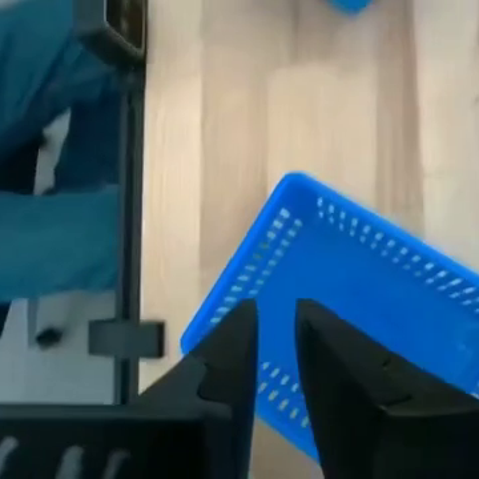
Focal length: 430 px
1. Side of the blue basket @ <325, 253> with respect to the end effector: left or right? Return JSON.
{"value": "right"}
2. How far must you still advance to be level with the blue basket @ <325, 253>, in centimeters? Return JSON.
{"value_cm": 14.8}
